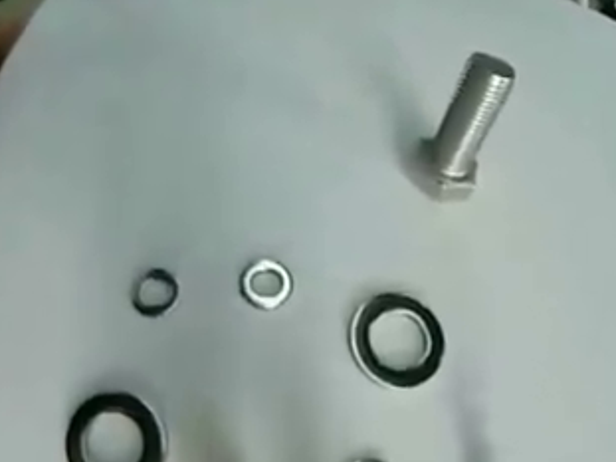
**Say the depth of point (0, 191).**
16.9 centimeters

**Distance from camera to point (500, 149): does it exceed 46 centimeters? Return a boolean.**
false

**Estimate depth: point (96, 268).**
14.8 centimeters

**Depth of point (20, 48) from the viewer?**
25.4 centimeters

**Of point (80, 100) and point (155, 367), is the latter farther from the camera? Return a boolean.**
false

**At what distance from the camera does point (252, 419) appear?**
12.1 centimeters

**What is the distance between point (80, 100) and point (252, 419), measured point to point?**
19.8 centimeters

